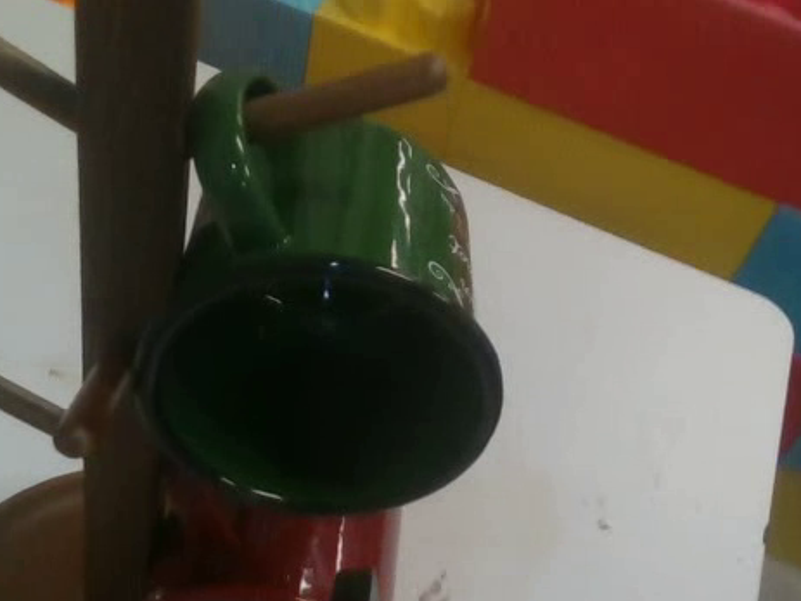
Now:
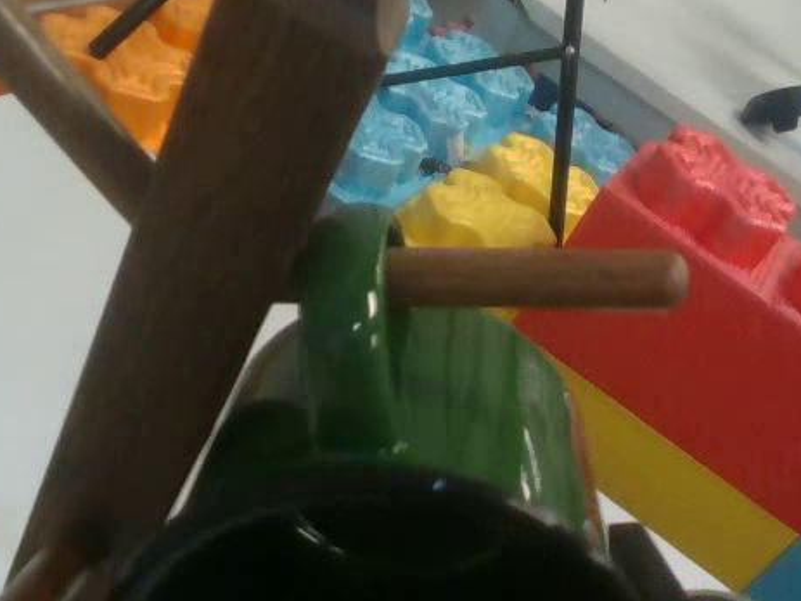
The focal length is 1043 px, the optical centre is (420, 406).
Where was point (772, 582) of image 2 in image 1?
[762, 256]
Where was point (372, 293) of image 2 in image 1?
[238, 138]
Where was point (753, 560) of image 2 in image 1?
[740, 240]
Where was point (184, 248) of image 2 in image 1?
[112, 140]
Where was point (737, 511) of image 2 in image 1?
[716, 198]
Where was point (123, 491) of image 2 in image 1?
[134, 310]
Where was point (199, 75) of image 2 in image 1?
[82, 27]
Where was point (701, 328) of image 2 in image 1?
[642, 33]
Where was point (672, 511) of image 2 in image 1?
[657, 214]
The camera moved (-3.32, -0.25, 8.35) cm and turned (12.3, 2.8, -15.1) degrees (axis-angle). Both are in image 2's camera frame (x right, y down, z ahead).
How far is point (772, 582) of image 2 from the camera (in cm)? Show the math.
Match in image 1: (762, 256)
Lens distortion: small
Without the rotation = (762, 256) rotated by (-12.3, -2.8, 15.1) degrees = (705, 565)
Parallax in x = 705 − 772 = -67 px
Pixels from centre = 705 − 420 = 285 px
Depth = (focal length × move right − pixels from centre × move ahead) / parallax = (1043 × (-3.32) − 285 × 8.35) / (-67) = (-3462.76 − 2379.75) / (-67) = -5842.51 / (-67) = 87.2 cm
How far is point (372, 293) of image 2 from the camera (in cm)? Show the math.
Match in image 1: (238, 138)
Lens distortion: small
Without the rotation = (238, 138) rotated by (-12.3, -2.8, 15.1) degrees = (238, 321)
Parallax in x = 238 − 372 = -134 px
Pixels from centre = 238 − 420 = -182 px
Depth = (focal length × move right − pixels from centre × move ahead) / parallax = (1043 × (-3.32) − (-182) × 8.35) / (-134) = (-3462.76 − (-1519.7)) / (-134) = -1943.06 / (-134) = 14.5 cm
